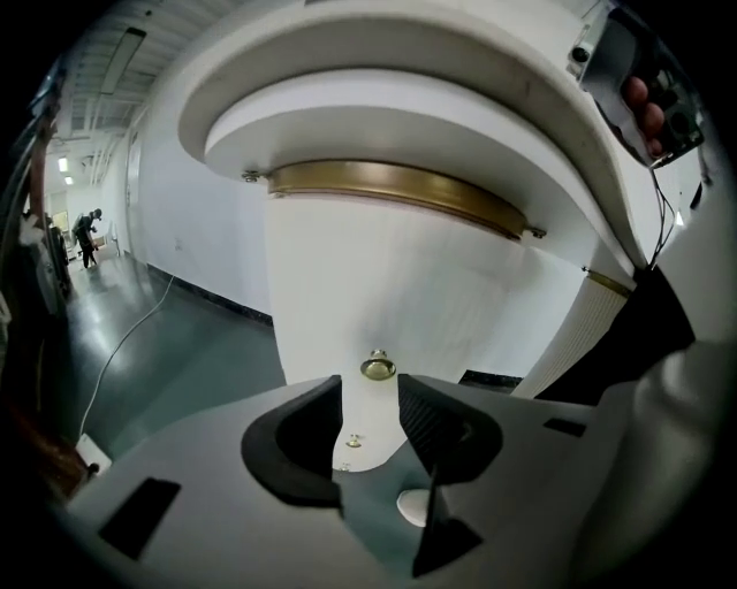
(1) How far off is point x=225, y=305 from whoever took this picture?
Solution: approximately 0.992 m
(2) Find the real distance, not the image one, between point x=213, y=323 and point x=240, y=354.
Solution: approximately 0.353 m
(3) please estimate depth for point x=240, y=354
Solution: approximately 0.730 m
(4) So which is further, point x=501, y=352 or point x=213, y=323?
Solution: point x=213, y=323
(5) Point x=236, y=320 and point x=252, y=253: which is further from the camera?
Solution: point x=236, y=320
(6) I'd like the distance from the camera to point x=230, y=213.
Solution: approximately 0.729 m
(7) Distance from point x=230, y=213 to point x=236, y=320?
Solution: approximately 0.634 m
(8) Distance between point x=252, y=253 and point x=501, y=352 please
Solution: approximately 1.273 m
